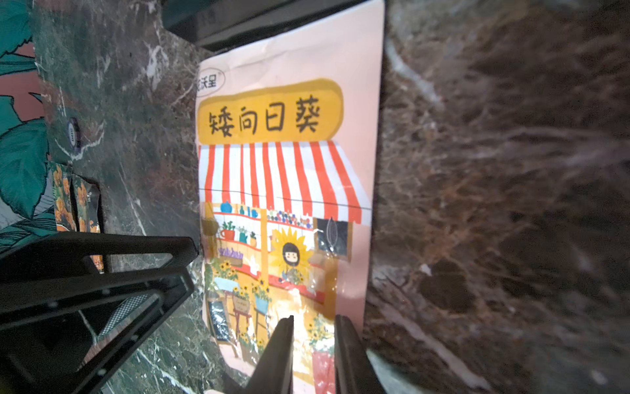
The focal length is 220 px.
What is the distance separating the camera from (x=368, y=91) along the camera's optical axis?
0.080 m

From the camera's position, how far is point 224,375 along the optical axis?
160 mm

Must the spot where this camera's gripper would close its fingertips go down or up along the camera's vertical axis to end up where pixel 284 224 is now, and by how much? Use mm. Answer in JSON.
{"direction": "up", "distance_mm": 41}

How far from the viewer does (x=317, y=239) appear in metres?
0.096

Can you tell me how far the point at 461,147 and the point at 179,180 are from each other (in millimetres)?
170

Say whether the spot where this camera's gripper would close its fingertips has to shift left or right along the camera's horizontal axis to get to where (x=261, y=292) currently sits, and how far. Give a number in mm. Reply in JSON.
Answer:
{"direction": "left", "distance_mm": 28}

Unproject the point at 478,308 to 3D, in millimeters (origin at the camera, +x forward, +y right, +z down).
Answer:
(71, 54, 32)

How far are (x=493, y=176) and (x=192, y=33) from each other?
5.15 inches

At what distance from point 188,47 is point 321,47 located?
3.84 inches

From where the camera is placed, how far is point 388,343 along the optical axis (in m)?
0.089

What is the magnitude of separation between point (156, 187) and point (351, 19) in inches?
7.19

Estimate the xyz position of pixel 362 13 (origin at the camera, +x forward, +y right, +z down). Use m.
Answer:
(0.078, 0.018, -0.062)

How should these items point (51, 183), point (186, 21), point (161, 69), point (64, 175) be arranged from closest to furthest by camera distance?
point (186, 21) → point (161, 69) → point (64, 175) → point (51, 183)

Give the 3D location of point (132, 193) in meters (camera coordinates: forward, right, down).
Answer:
(0.210, -0.170, -0.008)

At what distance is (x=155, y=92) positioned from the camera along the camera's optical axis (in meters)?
0.163

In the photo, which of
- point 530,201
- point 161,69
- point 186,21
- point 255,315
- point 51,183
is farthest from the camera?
point 51,183

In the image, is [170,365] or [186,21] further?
[170,365]

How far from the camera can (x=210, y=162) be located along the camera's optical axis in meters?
0.133

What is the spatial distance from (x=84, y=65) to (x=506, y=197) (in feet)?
1.222

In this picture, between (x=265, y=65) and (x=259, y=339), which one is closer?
(x=265, y=65)

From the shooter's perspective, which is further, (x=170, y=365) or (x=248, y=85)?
(x=170, y=365)

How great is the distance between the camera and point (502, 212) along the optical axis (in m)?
0.065

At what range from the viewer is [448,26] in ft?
0.215

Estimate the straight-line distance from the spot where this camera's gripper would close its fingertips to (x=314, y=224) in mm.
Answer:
42

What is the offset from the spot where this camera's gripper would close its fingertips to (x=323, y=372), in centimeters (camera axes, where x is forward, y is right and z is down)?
(0.9, 0.5, 2.4)

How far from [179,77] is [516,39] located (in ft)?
0.554

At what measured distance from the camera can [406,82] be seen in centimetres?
7.4
